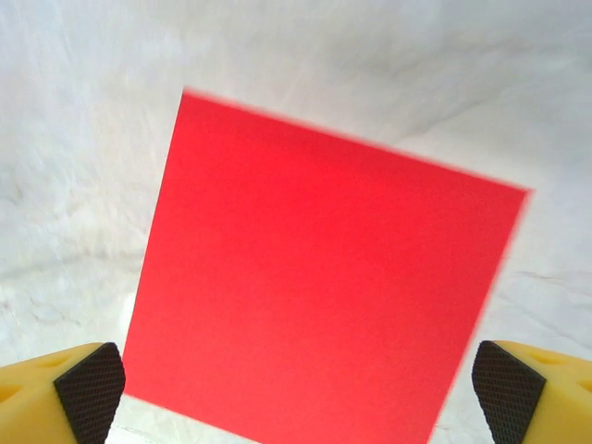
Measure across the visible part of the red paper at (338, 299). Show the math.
Actual span: about 18.9 cm
Opposite edges: (148, 246), (469, 337)
Apparent span = sqrt((469 - 148)^2 + (337 - 246)^2) = 334 px
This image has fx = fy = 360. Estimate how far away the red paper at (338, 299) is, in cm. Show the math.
Distance = focal length * actual span / apparent span = 360 * 18.9 / 334 = 20.4 cm
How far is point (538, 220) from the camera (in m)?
0.185
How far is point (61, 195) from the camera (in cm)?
21.5
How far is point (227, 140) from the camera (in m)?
0.198
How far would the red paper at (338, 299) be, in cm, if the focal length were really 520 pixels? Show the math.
Distance = focal length * actual span / apparent span = 520 * 18.9 / 334 = 29.4 cm
